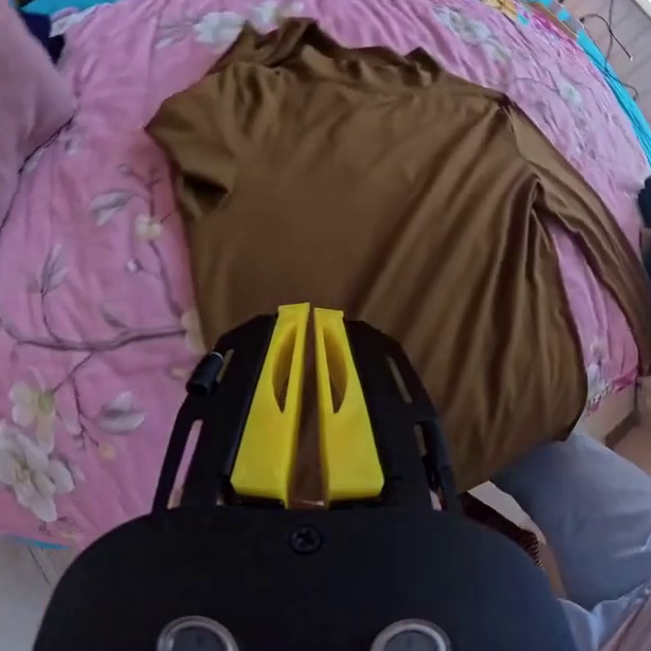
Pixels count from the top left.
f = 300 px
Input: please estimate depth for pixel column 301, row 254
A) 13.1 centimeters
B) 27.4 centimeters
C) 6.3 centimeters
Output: B
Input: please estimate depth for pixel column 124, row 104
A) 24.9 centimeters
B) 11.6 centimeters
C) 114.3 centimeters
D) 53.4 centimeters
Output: A
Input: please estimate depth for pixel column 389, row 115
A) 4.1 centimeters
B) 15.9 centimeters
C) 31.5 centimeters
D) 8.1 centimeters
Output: C
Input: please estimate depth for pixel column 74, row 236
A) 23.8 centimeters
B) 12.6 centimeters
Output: A
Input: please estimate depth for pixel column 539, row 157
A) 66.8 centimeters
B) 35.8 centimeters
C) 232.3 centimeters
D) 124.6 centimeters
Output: B
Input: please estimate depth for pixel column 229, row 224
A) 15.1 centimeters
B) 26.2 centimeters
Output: B
